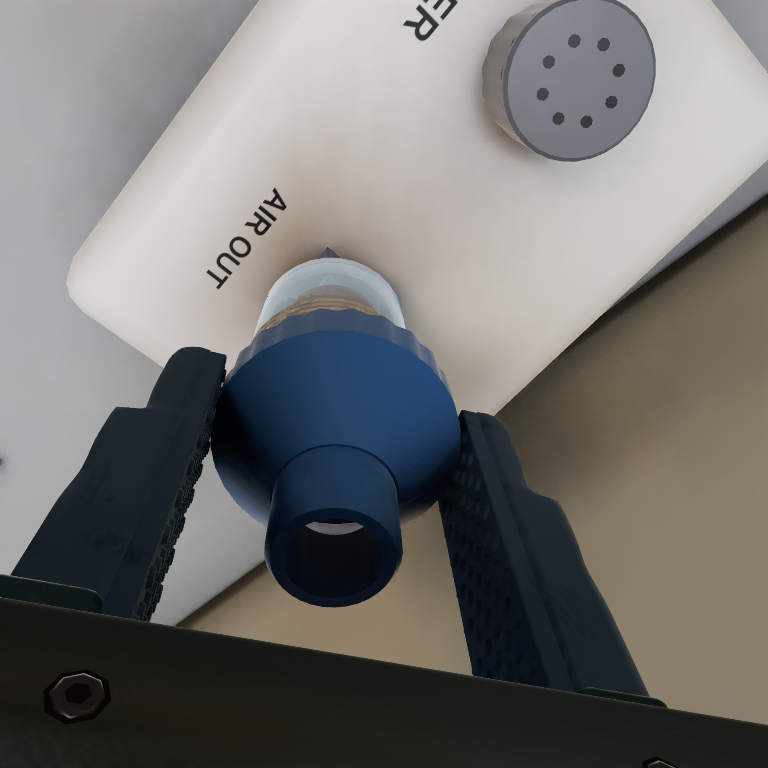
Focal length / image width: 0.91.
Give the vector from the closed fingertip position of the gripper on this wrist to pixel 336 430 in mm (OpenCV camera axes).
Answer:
(2, 0, -31)

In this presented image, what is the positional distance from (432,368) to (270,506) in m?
0.040

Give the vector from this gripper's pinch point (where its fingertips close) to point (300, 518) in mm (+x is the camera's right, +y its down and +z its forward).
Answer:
(-2, 12, -45)

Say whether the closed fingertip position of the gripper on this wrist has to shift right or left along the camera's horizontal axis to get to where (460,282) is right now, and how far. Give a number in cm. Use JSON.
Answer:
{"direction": "right", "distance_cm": 3.4}

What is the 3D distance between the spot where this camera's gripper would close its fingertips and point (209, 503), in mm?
224

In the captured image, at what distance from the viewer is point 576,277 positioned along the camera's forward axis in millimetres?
218

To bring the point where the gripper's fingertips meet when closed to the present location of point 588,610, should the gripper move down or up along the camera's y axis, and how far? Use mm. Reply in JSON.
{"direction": "down", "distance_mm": 24}

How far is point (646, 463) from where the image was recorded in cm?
24.2

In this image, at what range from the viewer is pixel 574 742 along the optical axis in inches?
2.49

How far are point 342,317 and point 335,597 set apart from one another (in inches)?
2.08

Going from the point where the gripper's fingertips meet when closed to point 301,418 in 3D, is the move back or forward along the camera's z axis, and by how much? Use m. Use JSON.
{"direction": "back", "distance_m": 0.029}

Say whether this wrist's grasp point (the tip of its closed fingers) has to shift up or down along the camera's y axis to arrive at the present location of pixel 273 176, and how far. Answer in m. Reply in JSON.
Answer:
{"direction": "up", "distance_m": 0.067}

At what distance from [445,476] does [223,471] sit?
0.044 metres

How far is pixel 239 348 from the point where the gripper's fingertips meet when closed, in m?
0.082

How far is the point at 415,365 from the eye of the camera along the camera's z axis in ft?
0.434

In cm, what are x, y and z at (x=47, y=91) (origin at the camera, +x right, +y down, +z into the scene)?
(-12.8, -11.2, 26.9)

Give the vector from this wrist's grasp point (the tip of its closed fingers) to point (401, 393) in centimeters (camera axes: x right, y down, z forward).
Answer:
(1.4, -0.6, -2.4)

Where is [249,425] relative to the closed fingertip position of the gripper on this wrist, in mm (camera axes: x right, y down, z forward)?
(-14, -1, -24)

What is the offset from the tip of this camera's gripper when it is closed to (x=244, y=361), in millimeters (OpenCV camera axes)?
(-17, -12, -16)

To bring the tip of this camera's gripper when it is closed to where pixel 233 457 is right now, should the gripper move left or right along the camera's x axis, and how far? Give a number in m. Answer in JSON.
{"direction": "left", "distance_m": 0.018}
